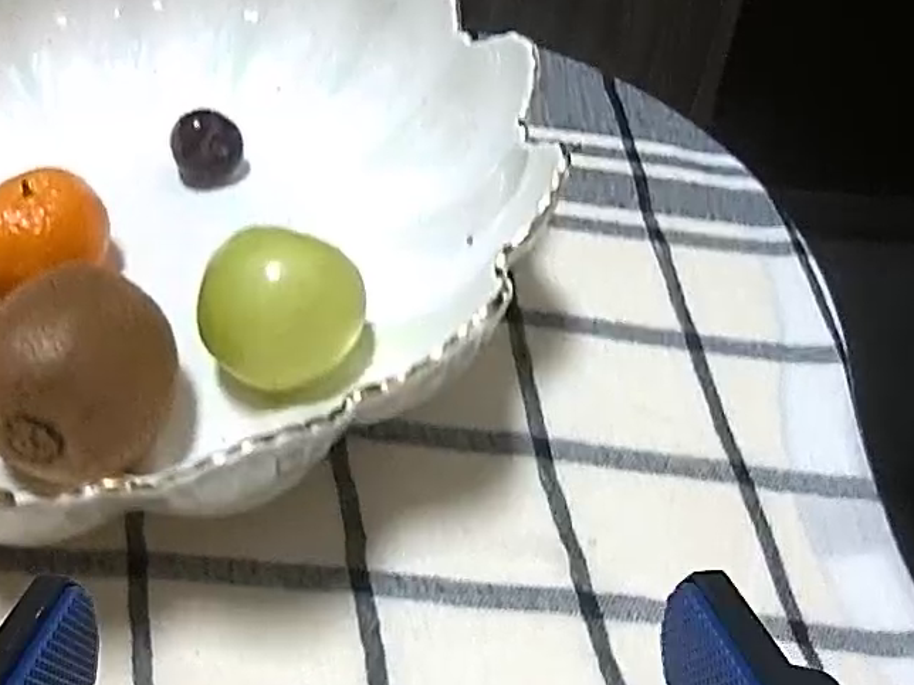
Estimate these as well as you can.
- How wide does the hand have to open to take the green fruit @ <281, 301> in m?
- 0.047 metres
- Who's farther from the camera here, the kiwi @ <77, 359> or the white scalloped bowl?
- the white scalloped bowl
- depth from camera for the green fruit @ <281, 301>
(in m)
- 0.236 metres
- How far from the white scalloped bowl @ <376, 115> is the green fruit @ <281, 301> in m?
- 0.122 metres
